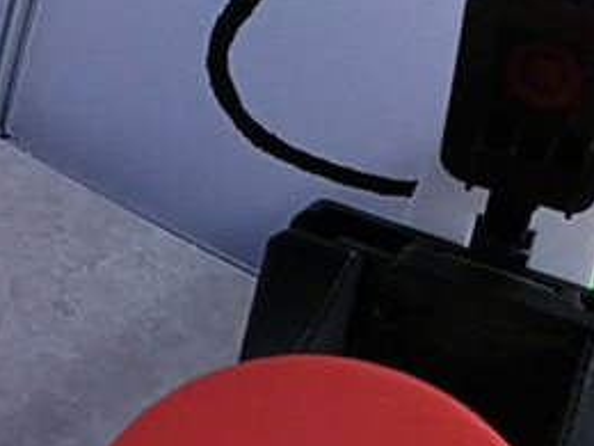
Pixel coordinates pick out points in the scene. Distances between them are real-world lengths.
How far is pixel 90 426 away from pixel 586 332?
0.40 meters

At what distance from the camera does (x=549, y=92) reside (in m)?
0.15

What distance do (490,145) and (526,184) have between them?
0.039ft

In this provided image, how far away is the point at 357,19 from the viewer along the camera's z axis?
0.72 m

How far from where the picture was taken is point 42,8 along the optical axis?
0.82m

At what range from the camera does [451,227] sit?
19.8 cm

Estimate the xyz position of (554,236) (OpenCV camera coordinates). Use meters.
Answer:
(0.062, 0.004, 0.190)

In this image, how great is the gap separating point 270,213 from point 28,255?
0.852 ft

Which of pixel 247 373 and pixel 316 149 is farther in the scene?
pixel 316 149

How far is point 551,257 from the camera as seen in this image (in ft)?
0.63

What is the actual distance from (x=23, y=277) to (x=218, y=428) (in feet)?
1.88

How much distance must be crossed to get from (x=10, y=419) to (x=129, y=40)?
44.4cm

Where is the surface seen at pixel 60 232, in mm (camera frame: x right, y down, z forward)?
(-206, 10, 687)

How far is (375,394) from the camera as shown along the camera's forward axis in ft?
0.25

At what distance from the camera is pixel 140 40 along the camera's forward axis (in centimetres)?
79.5

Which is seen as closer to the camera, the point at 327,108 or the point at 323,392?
the point at 323,392

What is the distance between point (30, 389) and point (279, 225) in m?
0.35

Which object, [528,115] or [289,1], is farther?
[289,1]

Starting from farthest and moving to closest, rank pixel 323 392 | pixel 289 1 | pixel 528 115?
1. pixel 289 1
2. pixel 528 115
3. pixel 323 392

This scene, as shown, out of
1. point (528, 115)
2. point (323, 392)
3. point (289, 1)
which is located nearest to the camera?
point (323, 392)

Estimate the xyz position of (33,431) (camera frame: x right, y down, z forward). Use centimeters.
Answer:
(-16.6, 13.1, 47.9)

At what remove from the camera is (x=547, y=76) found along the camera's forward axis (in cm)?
14.5

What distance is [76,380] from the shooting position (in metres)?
0.54
